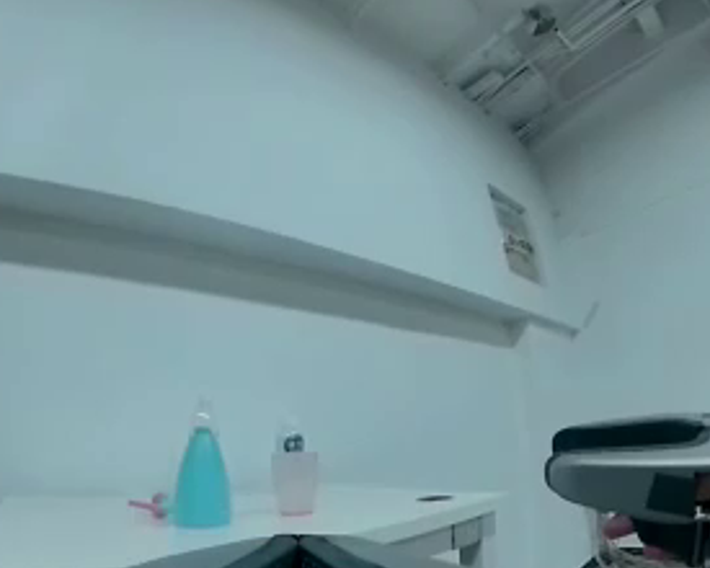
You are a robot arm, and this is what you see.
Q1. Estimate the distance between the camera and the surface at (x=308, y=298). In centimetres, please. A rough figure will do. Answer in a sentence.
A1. It's roughly 131 cm from the lens.

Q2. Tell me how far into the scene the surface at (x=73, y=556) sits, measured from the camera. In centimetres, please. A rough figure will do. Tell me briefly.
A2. Roughly 25 cm.

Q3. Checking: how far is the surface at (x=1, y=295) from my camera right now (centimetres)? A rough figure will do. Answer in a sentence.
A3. That's 70 cm.

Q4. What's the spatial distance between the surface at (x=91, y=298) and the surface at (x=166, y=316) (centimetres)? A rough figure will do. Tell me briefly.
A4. 20 cm

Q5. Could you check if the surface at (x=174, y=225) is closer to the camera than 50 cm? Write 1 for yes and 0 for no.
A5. 0

